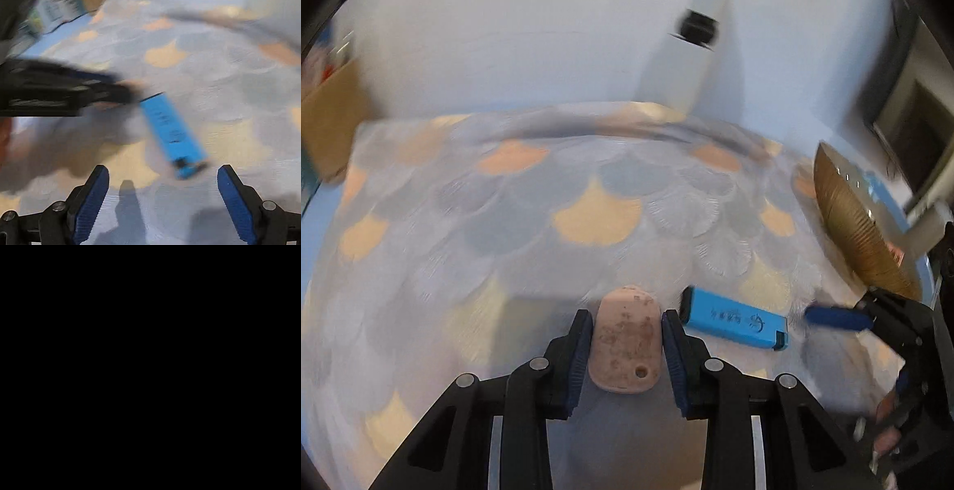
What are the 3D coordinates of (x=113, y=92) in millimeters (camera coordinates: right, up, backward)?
(-31, 26, -158)

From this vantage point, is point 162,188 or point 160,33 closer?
point 162,188

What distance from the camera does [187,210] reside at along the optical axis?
120mm

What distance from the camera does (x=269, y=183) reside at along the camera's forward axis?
4.56 inches

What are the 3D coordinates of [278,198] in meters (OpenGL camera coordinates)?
(0.094, -0.057, -0.107)

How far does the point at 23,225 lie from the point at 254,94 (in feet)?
0.66

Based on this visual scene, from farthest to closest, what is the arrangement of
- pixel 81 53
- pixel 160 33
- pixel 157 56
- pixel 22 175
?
pixel 81 53
pixel 160 33
pixel 157 56
pixel 22 175

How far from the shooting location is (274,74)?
15.7 centimetres

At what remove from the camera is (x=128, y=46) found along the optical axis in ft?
0.85

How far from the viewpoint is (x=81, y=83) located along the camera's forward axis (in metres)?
0.13

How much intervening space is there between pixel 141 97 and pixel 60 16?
411 mm

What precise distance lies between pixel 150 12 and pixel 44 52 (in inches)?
9.15

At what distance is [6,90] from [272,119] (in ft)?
0.67

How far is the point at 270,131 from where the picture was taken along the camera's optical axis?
14.0 cm

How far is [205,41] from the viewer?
0.21 m

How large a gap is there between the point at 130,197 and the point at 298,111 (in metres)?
0.17

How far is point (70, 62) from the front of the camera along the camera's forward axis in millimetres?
275

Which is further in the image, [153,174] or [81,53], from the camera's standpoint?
[81,53]

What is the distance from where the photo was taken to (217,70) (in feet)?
0.58

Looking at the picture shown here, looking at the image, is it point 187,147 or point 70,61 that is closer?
point 187,147

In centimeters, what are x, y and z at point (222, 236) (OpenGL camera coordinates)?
(4.8, -7.8, -10.3)

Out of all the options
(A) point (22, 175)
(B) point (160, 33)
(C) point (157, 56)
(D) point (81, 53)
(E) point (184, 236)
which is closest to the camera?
(E) point (184, 236)

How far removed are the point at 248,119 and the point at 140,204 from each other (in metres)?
0.12
